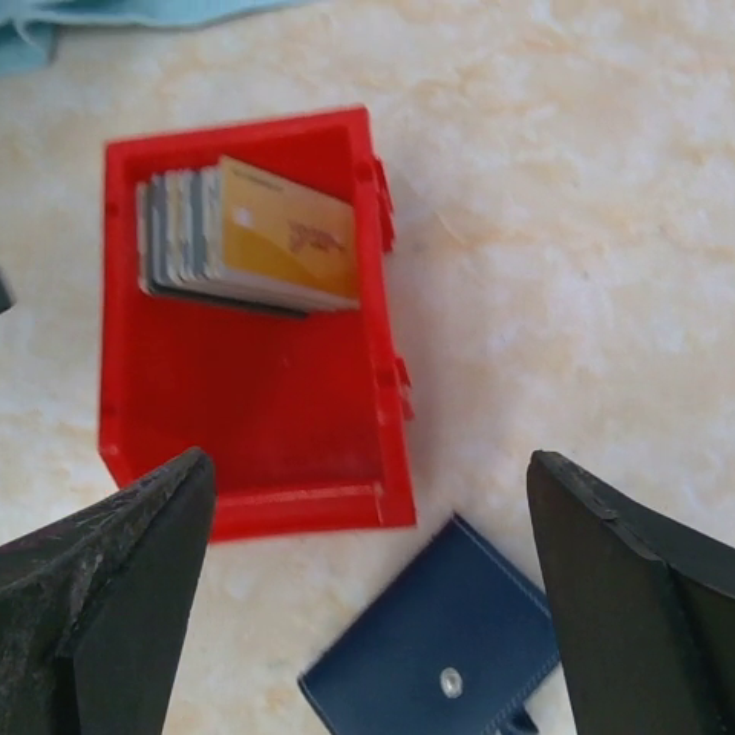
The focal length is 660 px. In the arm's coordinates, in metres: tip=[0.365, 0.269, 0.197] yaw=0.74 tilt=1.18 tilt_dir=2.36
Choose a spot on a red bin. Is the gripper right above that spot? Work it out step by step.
Red bin: pixel (267, 389)
Going straight down, the gripper lands at: (414, 520)
Offset right in the picture ≈ -0.077 m
Offset up in the picture ≈ 0.068 m
Picture right, in the arm's axes = (cos(yaw), sin(yaw)) = (cos(0.74), sin(0.74)) = (0.738, 0.674)
Picture up, in the arm's axes = (-sin(yaw), cos(yaw)) = (-0.674, 0.738)
Move = offset right × picture right + offset up × picture up = -0.077 × (0.738, 0.674) + 0.068 × (-0.674, 0.738) = (-0.103, -0.002) m
Goal = tip + move = (0.365, 0.269) + (-0.103, -0.002) = (0.262, 0.267) m
Distance to move = √((-0.103)² + (-0.002)²) = 0.103 m
Lined up (within 0.02 m)? 0.103 ≥ 0.02, so no
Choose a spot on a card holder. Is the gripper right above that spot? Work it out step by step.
Card holder: pixel (432, 669)
Going straight down, the gripper lands at: (414, 520)
Offset right in the picture ≈ 0.006 m
Offset up in the picture ≈ -0.061 m
Picture right, in the arm's axes = (cos(yaw), sin(yaw)) = (cos(0.74), sin(0.74)) = (0.738, 0.674)
Picture up, in the arm's axes = (-sin(yaw), cos(yaw)) = (-0.674, 0.738)
Move = offset right × picture right + offset up × picture up = 0.006 × (0.738, 0.674) + (-0.061) × (-0.674, 0.738) = (0.046, -0.041) m
Goal = tip + move = (0.365, 0.269) + (0.046, -0.041) = (0.411, 0.228) m
Distance to move = √(0.046² + (-0.041)²) = 0.062 m
Lined up (within 0.02 m)? 0.062 ≥ 0.02, so no
